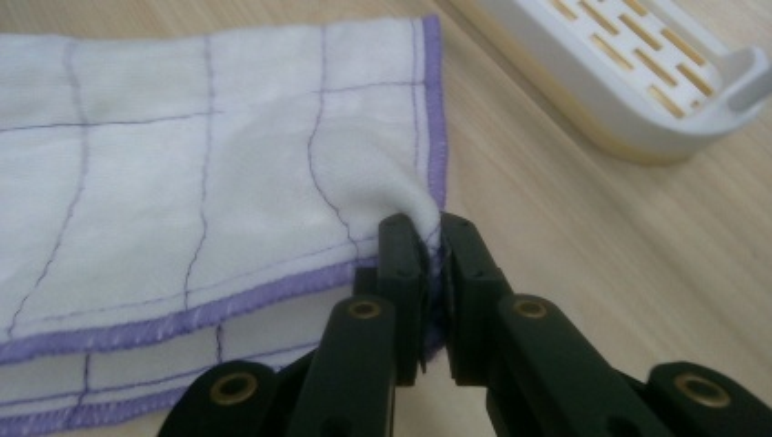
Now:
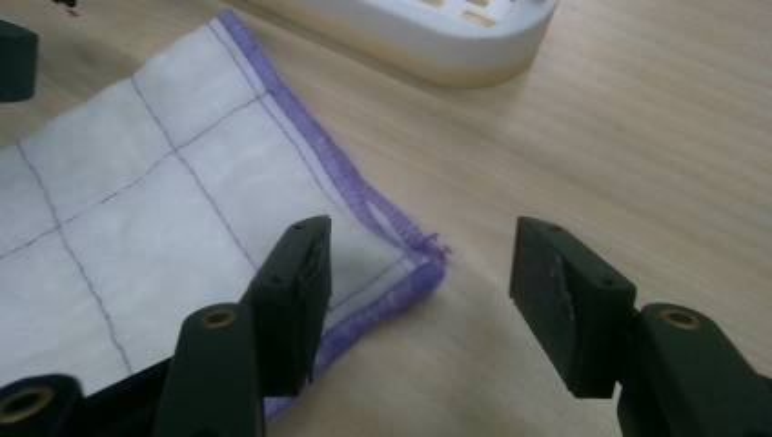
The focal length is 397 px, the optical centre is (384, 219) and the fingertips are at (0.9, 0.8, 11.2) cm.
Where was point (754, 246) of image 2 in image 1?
out of view
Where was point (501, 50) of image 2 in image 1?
[677, 142]
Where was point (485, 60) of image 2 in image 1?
[656, 145]
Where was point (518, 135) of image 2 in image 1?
[654, 224]
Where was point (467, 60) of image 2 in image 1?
[636, 137]
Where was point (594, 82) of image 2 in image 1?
[746, 198]
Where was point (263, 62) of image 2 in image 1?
[435, 55]
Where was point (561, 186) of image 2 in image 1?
[677, 288]
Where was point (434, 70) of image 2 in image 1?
[600, 133]
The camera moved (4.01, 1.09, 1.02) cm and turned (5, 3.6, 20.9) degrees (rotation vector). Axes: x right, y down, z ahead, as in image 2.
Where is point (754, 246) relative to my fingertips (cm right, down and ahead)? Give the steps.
In image 1: out of view, so can't triangulate
Estimated depth ≈ 12.9 cm
Right of the camera ≈ 12.2 cm
Down from the camera ≈ 0.9 cm
From the fingertips = (right, down, depth) - fingertips = (12.2, 0.9, 12.9) - (0.9, 0.8, 11.2) = (11.3, 0.1, 1.7) cm
Is that point where the fingertips would close? no
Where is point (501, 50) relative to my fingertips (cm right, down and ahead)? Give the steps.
In image 1: (677, 142)
Lens distortion: small
Corrected for the turn = (677, 142) rotated by (-5, -3.6, -20.9) degrees = (597, 91)
Parallax in x = 597 - 501 = 96 px
Pixels from centre = 597 - 384 = 213 px
Depth = (focal length * move right - pixels from centre * move ahead) / parallax = (397 * 4.01 - 213 * 1.02) / 96 = (1591.97 - 217.26) / 96 = 1374.71 / 96 = 14.3 cm
Right of the camera = (x - centre x) * depth / focal length = (501 - 384) * 14.3 / 397 = 4.2 cm
Down from the camera = (y - centre y) * depth / focal length = (50 - 219) * 14.3 / 397 = -6.1 cm
From the fingertips = (right, down, depth) - fingertips = (4.2, -6.1, 14.3) - (0.9, 0.8, 11.2) = (3.3, -6.9, 3.1) cm
Is that point where the fingertips would close? no
